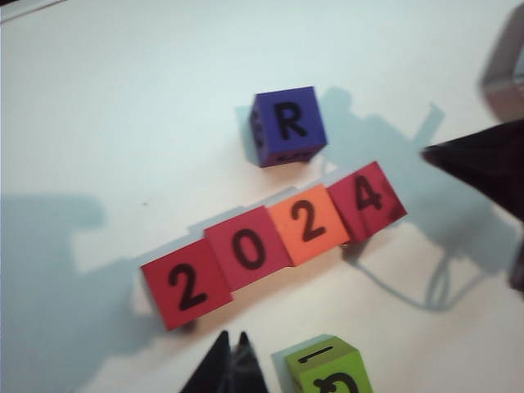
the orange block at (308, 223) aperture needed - 5 cm
